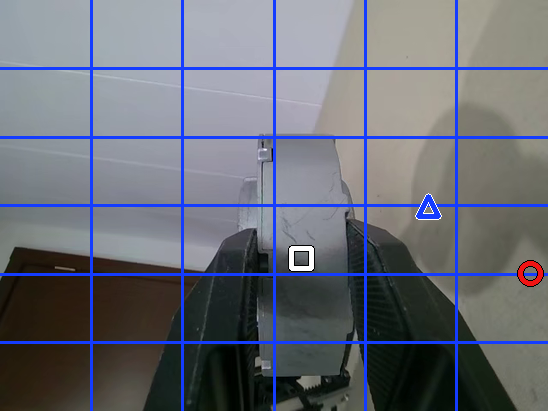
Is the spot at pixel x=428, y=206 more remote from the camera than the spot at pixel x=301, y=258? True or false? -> True.
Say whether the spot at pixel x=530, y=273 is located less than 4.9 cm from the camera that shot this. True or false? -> False.
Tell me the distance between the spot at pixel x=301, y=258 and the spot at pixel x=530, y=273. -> Approximately 7.7 cm.
